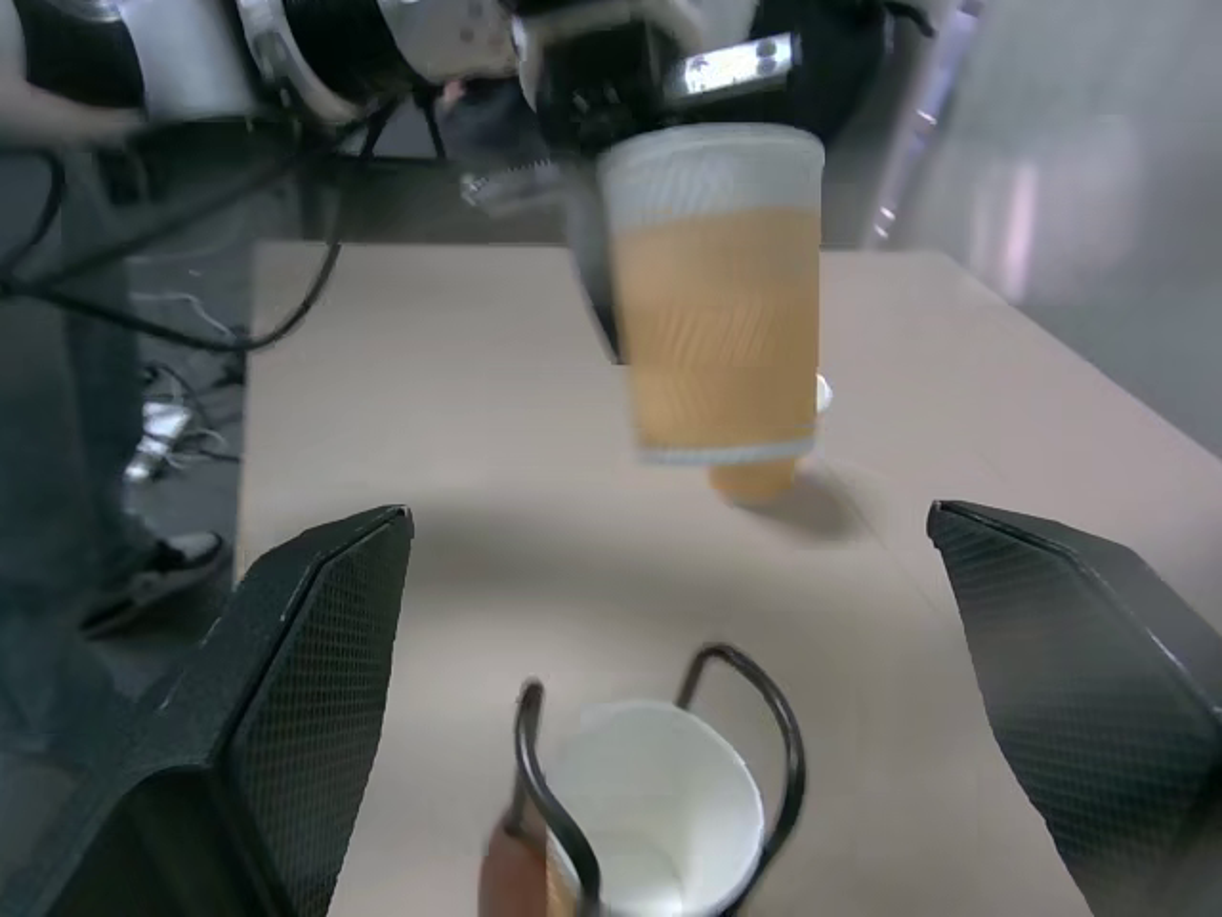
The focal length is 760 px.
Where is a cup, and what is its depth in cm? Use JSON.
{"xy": [711, 205], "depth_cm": 18.9}
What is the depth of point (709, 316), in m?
0.198
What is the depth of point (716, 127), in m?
0.186
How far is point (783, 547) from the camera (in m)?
0.482
